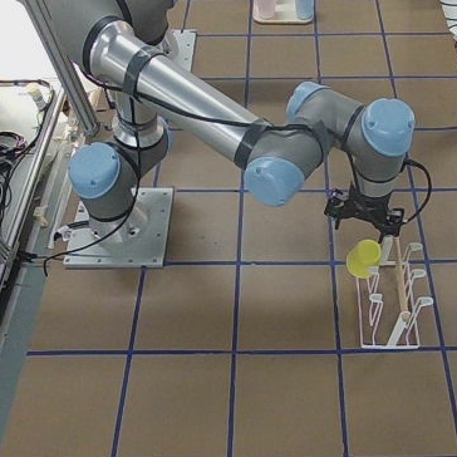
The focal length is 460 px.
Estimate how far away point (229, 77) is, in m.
1.549
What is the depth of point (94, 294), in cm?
113.9
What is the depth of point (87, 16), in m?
0.656
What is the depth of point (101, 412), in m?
0.999
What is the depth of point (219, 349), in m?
1.066
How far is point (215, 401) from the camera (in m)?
1.007
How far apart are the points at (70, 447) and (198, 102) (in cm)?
74.1
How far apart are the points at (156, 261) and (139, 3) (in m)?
0.602
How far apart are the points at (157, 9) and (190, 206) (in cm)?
57.0
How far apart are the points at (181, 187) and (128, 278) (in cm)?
31.1
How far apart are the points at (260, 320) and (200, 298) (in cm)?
16.2
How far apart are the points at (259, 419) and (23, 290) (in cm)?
157.0
